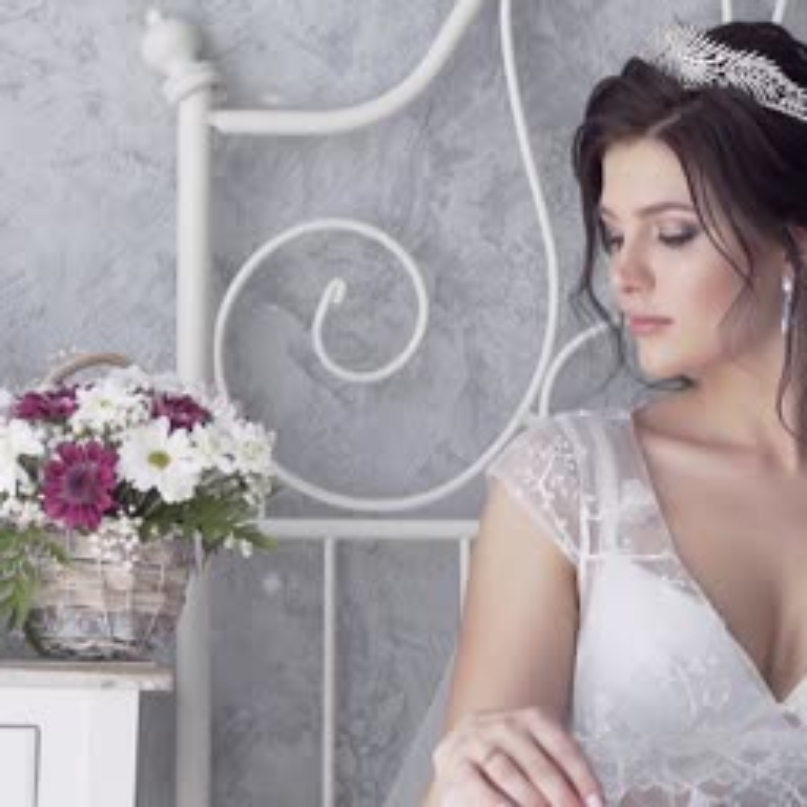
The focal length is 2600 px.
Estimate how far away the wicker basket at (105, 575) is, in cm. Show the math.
Edges: (127, 358), (102, 660)
True size ~ 25.5 cm
Apparent size = sqrt((127 - 102)**2 + (660 - 358)**2) = 303 px
Distance = focal length * true size / apparent size = 2600 * 25.5 / 303 = 218.8 cm
